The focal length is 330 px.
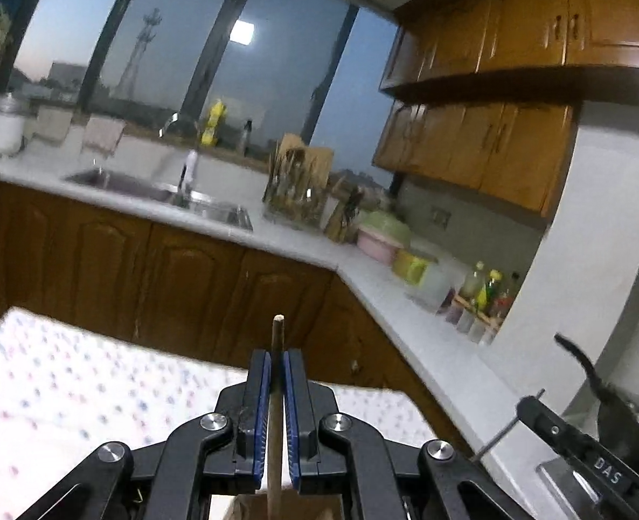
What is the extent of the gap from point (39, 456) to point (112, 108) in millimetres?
1796

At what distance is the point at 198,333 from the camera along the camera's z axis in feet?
4.053

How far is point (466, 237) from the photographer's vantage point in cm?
142.1

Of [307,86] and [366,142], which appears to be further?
[366,142]

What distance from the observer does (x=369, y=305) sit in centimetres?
99.6

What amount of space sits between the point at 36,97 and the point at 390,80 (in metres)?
1.990

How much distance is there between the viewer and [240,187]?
1602 millimetres

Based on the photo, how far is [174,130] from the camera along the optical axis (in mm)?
1467

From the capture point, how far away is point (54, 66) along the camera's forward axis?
119.8cm

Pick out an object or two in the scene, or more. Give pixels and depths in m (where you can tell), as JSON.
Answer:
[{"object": "pan handle", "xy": [580, 357]}, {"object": "wooden chopstick", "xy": [273, 438]}, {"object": "white dotted cloth", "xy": [19, 405], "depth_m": 0.242}, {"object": "sink", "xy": [181, 192], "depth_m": 1.418}]

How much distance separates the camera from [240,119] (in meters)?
1.606

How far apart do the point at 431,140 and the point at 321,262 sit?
74.1 centimetres

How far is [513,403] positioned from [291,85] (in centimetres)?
178.9

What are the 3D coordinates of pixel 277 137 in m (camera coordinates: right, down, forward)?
(-0.222, -0.684, 1.765)

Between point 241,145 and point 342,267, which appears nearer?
point 342,267

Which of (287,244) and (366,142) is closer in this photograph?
(287,244)

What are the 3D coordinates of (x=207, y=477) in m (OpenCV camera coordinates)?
(-0.023, 0.048, 0.059)

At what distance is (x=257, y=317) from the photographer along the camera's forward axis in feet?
4.215
